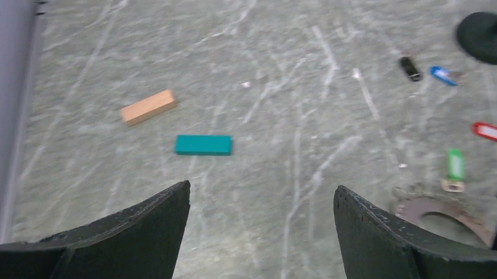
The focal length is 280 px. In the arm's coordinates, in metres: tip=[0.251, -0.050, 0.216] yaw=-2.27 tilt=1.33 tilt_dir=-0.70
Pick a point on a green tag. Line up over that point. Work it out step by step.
Green tag: at (456, 162)
Where the gripper would land: (267, 244)
Offset right in the image ≈ 0.258 m
Offset up in the image ≈ 0.108 m
Image right, in the arm's axes = (cos(yaw), sin(yaw)) = (cos(-2.27), sin(-2.27)) = (-0.644, -0.765)
Image up, in the arm's axes = (-sin(yaw), cos(yaw)) = (0.765, -0.644)
Move = offset right × image right + offset up × image up = 0.258 × (-0.644, -0.765) + 0.108 × (0.765, -0.644) = (-0.084, -0.267) m
Goal = tip + move = (0.251, -0.050) + (-0.084, -0.267) = (0.167, -0.317) m
Length of the move = √((-0.084)² + (-0.267)²) = 0.280 m
Lined up to begin with (within 0.02 m)? 0.280 ≥ 0.02, so no
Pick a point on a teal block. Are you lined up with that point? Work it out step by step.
Teal block: at (192, 145)
Where the gripper would land: (267, 244)
Offset right in the image ≈ -0.105 m
Offset up in the image ≈ 0.128 m
Image right, in the arm's axes = (cos(yaw), sin(yaw)) = (cos(-2.27), sin(-2.27)) = (-0.644, -0.765)
Image up, in the arm's axes = (-sin(yaw), cos(yaw)) = (0.765, -0.644)
Move = offset right × image right + offset up × image up = -0.105 × (-0.644, -0.765) + 0.128 × (0.765, -0.644) = (0.166, -0.002) m
Goal = tip + move = (0.251, -0.050) + (0.166, -0.002) = (0.417, -0.052) m
Length of the move = √(0.166² + (-0.002)²) = 0.166 m
Lined up (within 0.02 m)? 0.166 ≥ 0.02, so no
